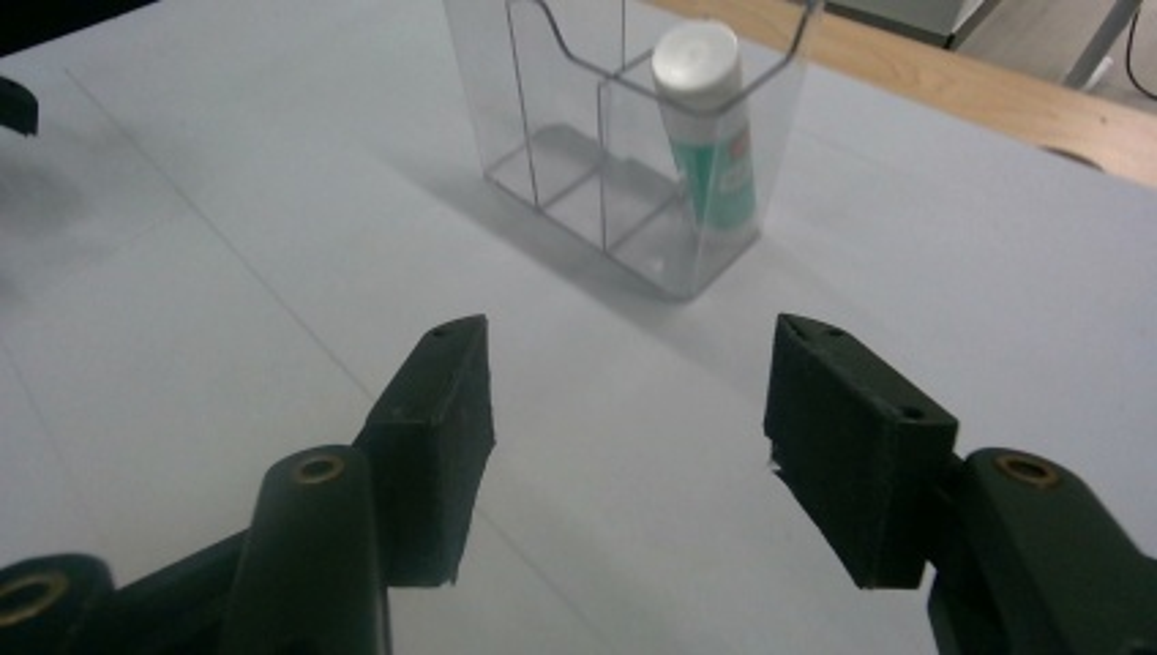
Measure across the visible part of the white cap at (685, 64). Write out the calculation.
Real size ~ 2.5 cm
Edges: (653, 64), (740, 64)
Size in pixels = 740 - 653 = 87 px
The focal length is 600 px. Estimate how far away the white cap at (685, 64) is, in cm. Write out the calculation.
Distance = focal length * real size / size in pixels = 600 * 2.5 / 87 = 17.2 cm
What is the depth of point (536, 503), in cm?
19.1
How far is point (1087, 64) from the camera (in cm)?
132.8
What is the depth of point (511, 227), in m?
0.269
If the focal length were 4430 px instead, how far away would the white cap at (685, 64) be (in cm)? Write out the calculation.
Distance = focal length * real size / size in pixels = 4430 * 2.5 / 87 = 127.3 cm
